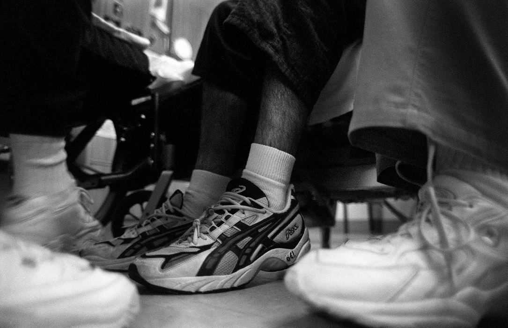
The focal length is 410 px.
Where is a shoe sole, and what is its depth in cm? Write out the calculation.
Position in the image: (229, 279)
Edges: (133, 279), (310, 249)
Size in pixels = √((310 − 133)² + (279 − 249)²) = 180 px
Real size ≈ 25.4 cm
Distance from the camera = focal length × real size ÷ size in pixels = 410 × 25.4 ÷ 180 = 57.9 cm
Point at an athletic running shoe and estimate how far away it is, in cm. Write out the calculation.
Position in the image: (228, 244)
Edges: (136, 280), (301, 216)
Size in pixels = √((301 − 136)² + (280 − 216)²) = 177 px
Real size ≈ 25.8 cm
Distance from the camera = focal length × real size ÷ size in pixels = 410 × 25.8 ÷ 177 = 59.8 cm
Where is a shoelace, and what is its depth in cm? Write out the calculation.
Position in the image: (436, 218)
Edges: (429, 143), (452, 282)
Size in pixels = √((452 − 429)² + (282 − 143)²) = 141 px
Real size ≈ 14.5 cm
Distance from the camera = focal length × real size ÷ size in pixels = 410 × 14.5 ÷ 141 = 42.2 cm
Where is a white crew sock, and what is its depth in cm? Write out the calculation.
Position in the image: (269, 173)
Edges: (258, 143), (283, 208)
Size in pixels = √((283 − 258)² + (208 − 143)²) = 70 px
Real size ≈ 10.8 cm
Distance from the camera = focal length × real size ÷ size in pixels = 410 × 10.8 ÷ 70 = 63.3 cm
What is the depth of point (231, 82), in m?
0.774
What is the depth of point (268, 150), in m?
0.641
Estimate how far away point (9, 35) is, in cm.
47.3
